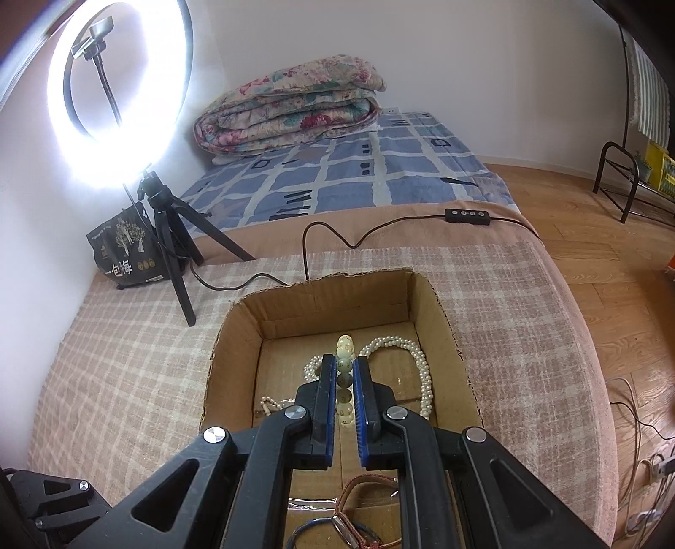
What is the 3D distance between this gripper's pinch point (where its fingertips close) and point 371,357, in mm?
101

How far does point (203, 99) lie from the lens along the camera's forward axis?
839mm

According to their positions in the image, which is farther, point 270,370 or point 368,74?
point 368,74

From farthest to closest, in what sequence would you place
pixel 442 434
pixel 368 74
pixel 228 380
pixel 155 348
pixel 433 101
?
pixel 433 101
pixel 368 74
pixel 155 348
pixel 228 380
pixel 442 434

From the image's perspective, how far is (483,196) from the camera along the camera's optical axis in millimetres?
409

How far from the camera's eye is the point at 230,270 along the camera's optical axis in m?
0.36

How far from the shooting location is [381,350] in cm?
22.7

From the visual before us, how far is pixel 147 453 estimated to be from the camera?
0.612ft

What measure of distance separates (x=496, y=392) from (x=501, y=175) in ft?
4.60

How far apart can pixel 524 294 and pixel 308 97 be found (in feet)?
2.96

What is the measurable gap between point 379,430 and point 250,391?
173 mm

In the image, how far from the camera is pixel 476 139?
1136mm

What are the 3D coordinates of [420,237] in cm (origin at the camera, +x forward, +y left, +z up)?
(33.1, -10.8, 7.5)

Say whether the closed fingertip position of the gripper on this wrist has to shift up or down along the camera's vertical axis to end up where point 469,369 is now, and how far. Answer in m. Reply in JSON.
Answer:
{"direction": "down", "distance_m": 0.029}

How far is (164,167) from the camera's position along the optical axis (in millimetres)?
718

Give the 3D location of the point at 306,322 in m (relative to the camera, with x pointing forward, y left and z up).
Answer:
(0.246, 0.031, -0.027)

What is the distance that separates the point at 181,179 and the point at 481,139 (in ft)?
5.01

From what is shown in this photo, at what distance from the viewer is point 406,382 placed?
201 mm

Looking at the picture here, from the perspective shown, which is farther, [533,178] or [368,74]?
[533,178]

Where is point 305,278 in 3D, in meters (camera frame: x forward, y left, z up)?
(0.317, 0.041, 0.018)

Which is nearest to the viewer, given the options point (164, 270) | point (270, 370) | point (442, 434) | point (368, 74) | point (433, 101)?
point (442, 434)

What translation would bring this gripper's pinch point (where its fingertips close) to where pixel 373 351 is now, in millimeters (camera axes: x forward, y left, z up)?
(94, -29, -14)

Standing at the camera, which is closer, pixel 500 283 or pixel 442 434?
pixel 442 434

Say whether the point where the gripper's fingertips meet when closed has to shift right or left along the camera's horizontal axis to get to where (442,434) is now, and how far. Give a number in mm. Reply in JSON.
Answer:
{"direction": "right", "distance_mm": 34}

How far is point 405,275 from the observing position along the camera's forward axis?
21.2 centimetres

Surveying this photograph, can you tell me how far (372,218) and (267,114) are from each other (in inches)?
29.55

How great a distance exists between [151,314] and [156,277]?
81 mm
